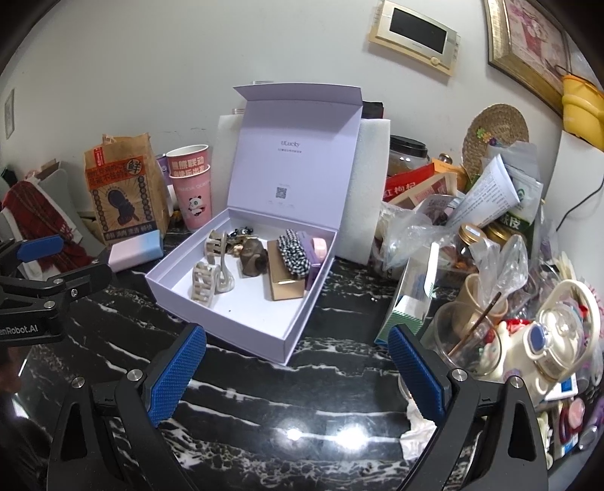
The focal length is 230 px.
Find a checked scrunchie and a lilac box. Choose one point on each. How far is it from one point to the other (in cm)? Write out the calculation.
Checked scrunchie: at (290, 247), depth ~ 32.8 cm
Lilac box: at (298, 135), depth ~ 36.7 cm
Difference in the image plane ~ 20.0 cm
Depth difference = 36.7 - 32.8 = 3.9 cm
Distance = sqrt(difference in the image plane**2 + depth difference**2) = sqrt(20.0**2 + 3.9**2) = 20.4 cm
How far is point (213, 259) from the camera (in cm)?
32.3
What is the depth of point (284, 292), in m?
0.328
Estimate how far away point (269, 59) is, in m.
0.442
